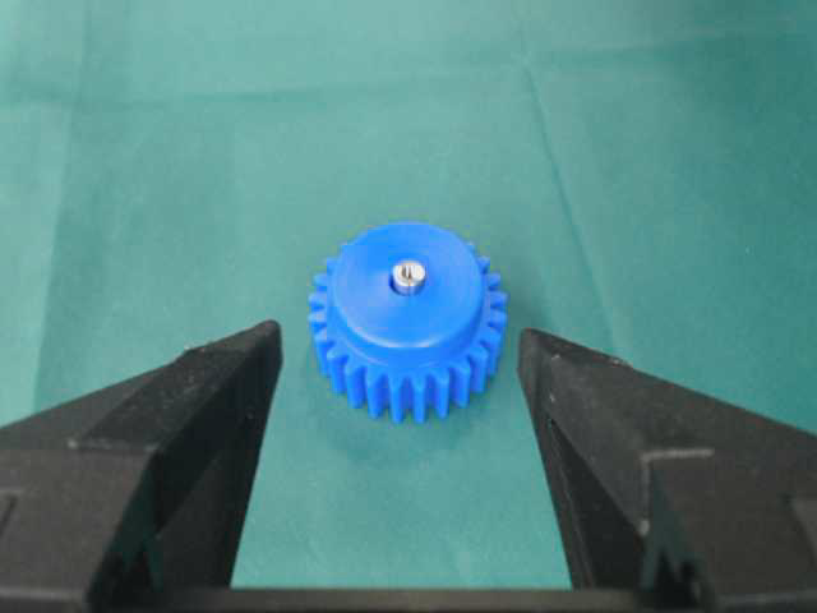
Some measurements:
Hey, how wide's the gear? A rough figure will do. Don't use digits.
=> Seventy-six millimetres
